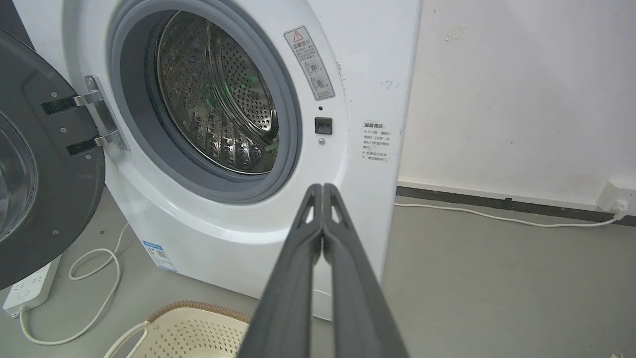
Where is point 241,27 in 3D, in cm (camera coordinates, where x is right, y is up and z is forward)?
(-8.7, 17.1, 27.6)

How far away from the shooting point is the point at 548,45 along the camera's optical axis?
0.578 m

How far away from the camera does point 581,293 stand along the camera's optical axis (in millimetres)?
567

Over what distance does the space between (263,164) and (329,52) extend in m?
0.275

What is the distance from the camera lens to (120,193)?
52.8 centimetres

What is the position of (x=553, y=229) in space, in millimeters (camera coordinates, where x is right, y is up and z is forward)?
(744, -166, 737)

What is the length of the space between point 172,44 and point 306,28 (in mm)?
286

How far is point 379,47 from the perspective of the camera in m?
0.229

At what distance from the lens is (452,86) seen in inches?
27.53

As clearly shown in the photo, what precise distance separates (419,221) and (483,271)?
23.0 cm

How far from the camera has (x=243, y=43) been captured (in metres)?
0.283

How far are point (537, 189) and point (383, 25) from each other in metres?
0.856

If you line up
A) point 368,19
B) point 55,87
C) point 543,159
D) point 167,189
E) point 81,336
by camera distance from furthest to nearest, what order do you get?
point 543,159, point 81,336, point 167,189, point 55,87, point 368,19

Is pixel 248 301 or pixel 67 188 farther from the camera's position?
pixel 248 301

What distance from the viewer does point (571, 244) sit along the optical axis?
0.683 meters

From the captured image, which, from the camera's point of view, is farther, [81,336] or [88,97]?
[81,336]

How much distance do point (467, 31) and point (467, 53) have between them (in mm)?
55

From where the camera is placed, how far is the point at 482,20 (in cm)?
60.0

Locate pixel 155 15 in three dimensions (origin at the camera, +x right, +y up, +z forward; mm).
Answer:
(-219, 219, 319)

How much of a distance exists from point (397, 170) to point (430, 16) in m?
0.580

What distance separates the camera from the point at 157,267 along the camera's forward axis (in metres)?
0.720

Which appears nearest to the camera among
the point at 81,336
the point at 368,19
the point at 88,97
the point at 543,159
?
the point at 368,19
